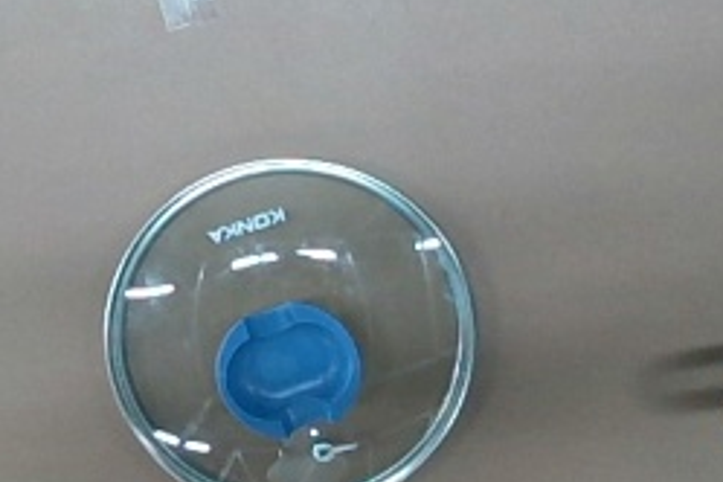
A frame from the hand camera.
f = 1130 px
Question: From this photo, how wide is the blue knob?
Answer: 0.059 metres

